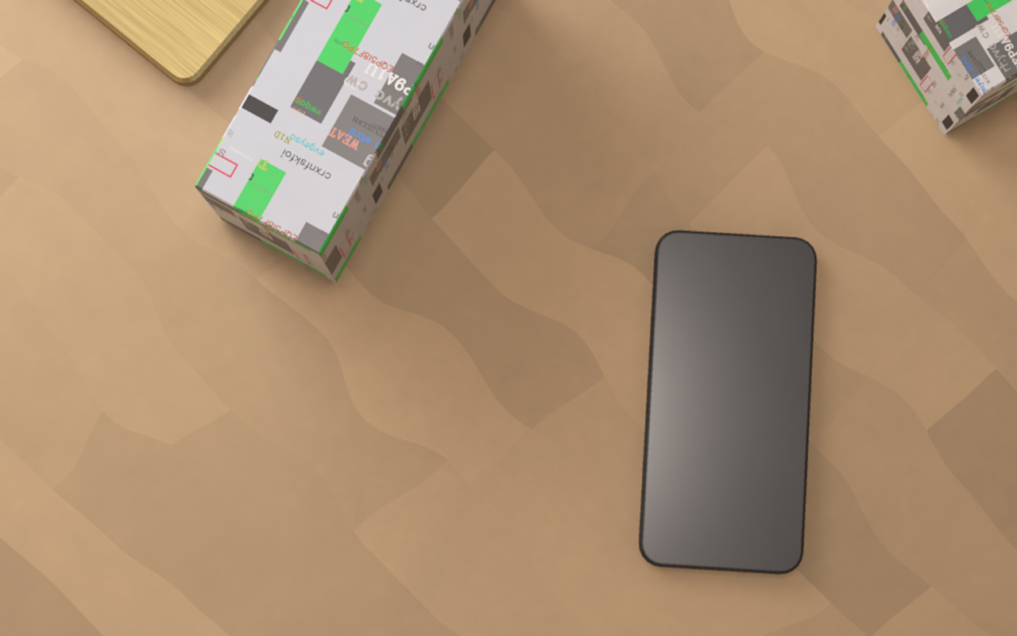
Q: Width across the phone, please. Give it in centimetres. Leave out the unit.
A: 7.7
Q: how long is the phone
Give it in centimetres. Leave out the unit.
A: 16.0
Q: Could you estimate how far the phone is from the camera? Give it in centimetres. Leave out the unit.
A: 108.5
